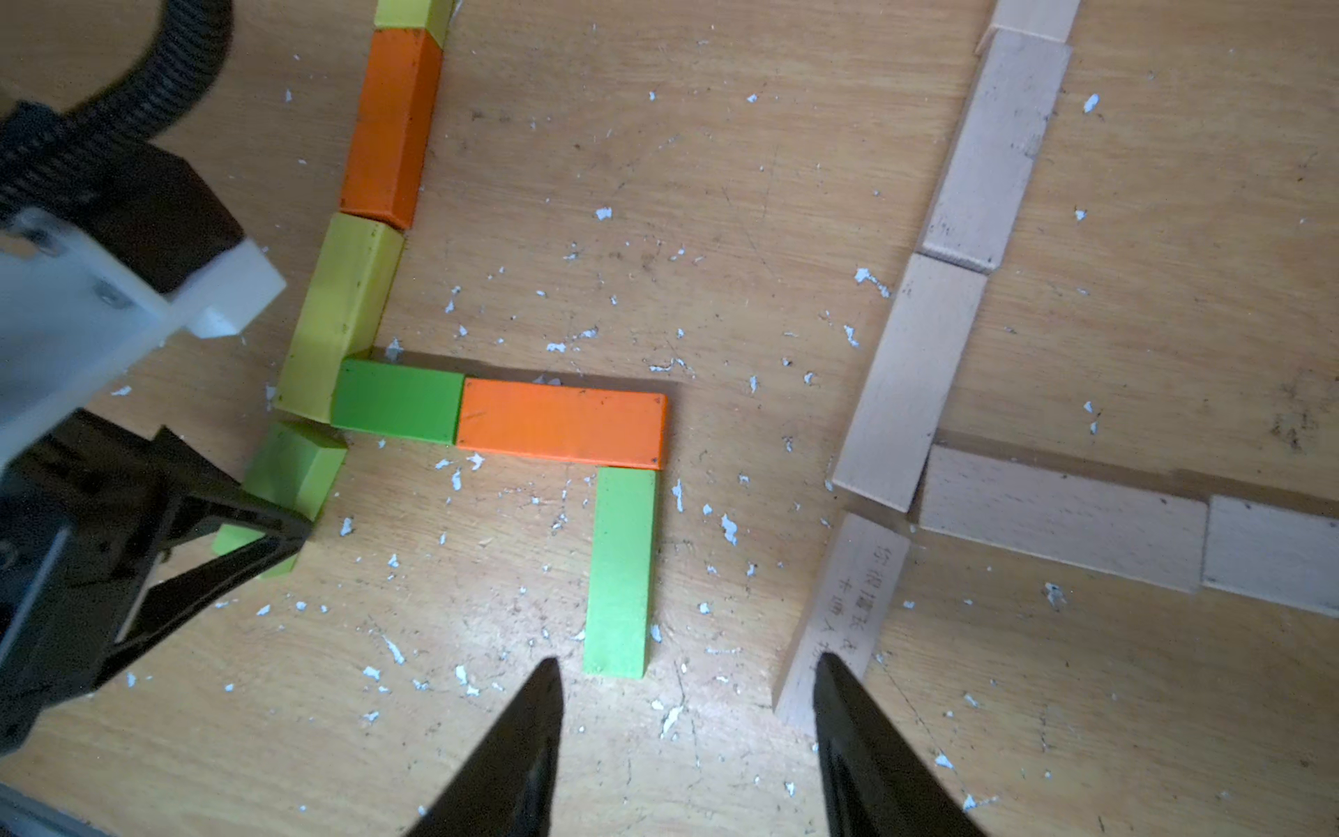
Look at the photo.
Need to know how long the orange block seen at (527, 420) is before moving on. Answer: 9 cm.
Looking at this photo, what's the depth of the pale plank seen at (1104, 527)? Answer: It's roughly 16 cm from the lens.
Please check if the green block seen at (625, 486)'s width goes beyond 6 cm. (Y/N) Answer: N
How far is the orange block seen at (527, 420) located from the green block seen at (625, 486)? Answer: 5 cm or so.
